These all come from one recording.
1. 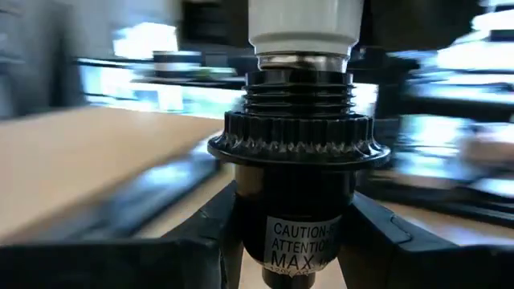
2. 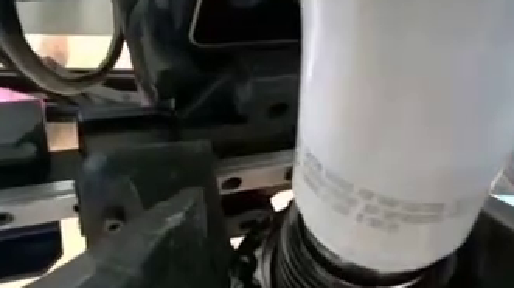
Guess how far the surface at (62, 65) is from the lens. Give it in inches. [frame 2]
About 22.6 inches
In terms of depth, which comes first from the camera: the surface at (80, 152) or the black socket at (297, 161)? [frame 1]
The black socket at (297, 161)
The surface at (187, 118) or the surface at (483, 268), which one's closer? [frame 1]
The surface at (483, 268)
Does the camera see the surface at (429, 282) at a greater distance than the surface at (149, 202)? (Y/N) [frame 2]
N
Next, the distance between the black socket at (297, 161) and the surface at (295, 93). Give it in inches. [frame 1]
About 0.8 inches
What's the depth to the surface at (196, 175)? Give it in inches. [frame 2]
About 4.6 inches
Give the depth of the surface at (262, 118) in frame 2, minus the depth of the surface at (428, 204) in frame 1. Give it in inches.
-16.8 inches
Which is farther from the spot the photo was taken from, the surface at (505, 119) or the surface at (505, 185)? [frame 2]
The surface at (505, 185)
